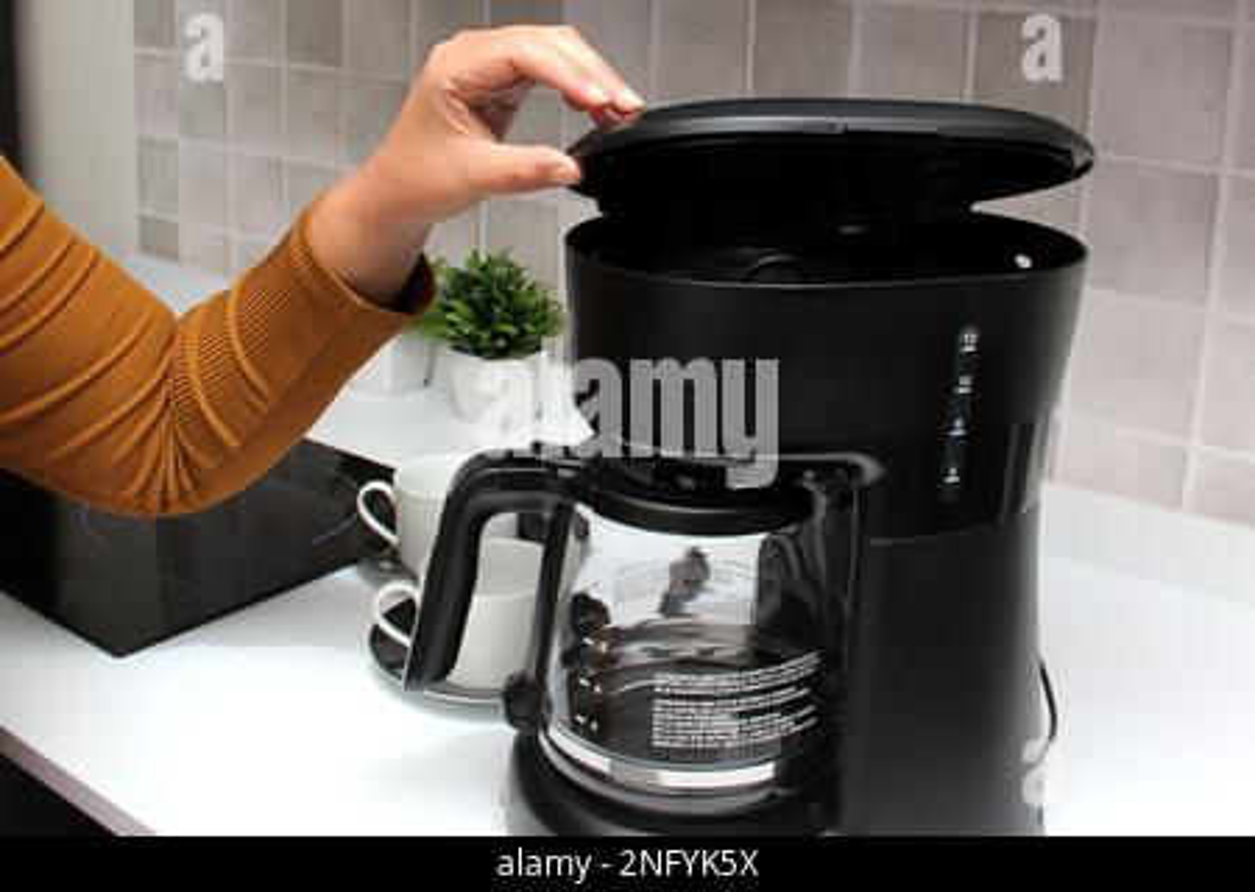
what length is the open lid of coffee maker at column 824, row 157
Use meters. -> Estimated 0.23 m.
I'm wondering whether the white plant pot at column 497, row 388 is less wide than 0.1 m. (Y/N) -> Y.
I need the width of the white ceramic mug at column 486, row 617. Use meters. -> Around 0.08 m, I'd say.
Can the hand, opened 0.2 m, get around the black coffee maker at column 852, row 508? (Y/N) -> N.
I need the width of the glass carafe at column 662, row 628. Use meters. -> Around 0.16 m across.
